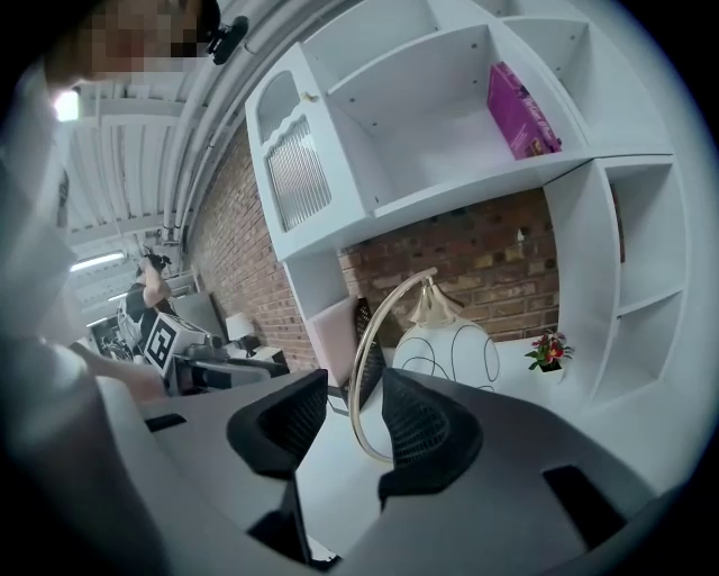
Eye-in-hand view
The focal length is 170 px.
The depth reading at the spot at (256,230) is 1.021 m.
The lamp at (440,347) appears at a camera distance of 0.157 m.
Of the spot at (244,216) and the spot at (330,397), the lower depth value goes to the spot at (330,397).
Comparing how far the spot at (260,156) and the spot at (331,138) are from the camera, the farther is the spot at (260,156).
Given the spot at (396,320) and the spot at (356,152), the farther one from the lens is the spot at (396,320).
